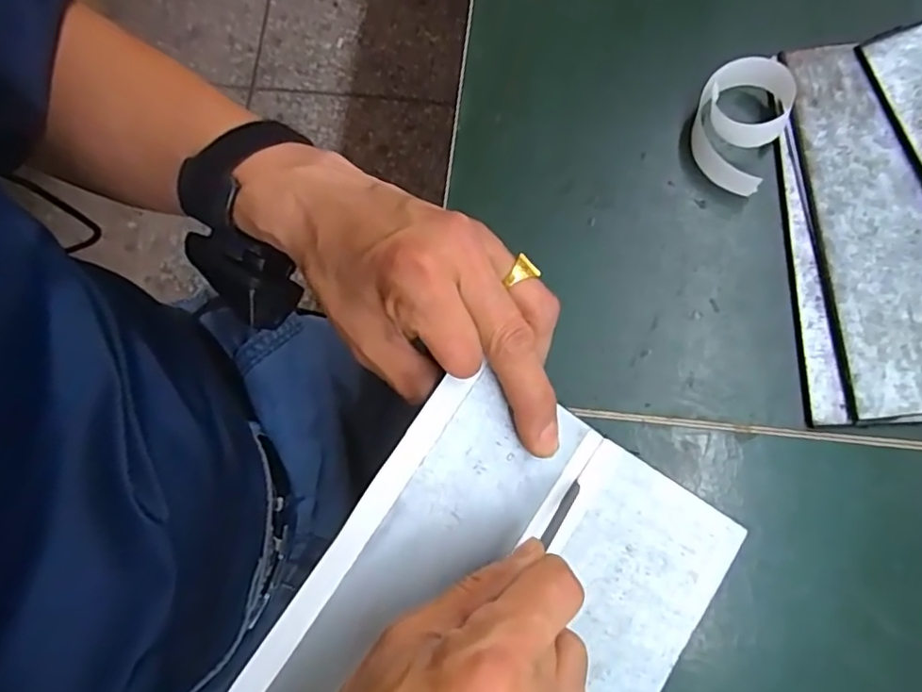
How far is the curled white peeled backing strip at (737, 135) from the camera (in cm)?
30.5
